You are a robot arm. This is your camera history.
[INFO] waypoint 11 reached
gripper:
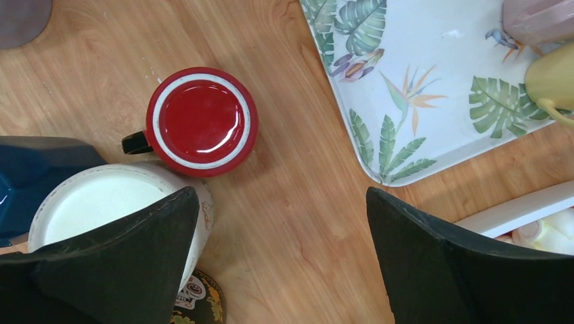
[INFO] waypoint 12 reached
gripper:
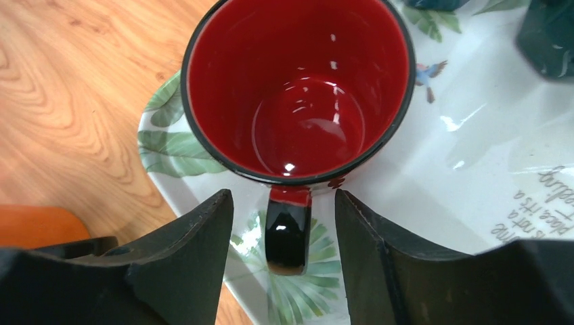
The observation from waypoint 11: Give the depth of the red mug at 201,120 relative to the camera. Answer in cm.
21.1
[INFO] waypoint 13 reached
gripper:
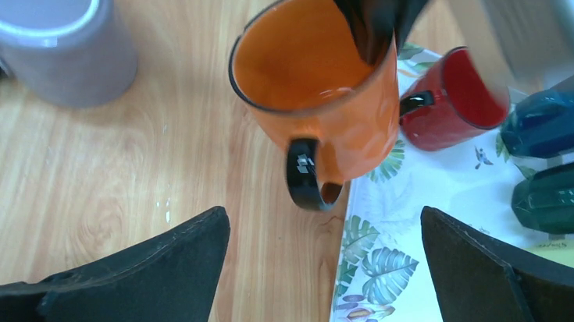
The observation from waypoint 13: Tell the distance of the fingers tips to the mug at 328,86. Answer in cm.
10.4
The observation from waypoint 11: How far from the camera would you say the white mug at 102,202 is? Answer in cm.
17.9
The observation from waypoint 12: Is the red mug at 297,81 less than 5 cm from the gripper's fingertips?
nope
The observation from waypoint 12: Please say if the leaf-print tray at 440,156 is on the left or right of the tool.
right
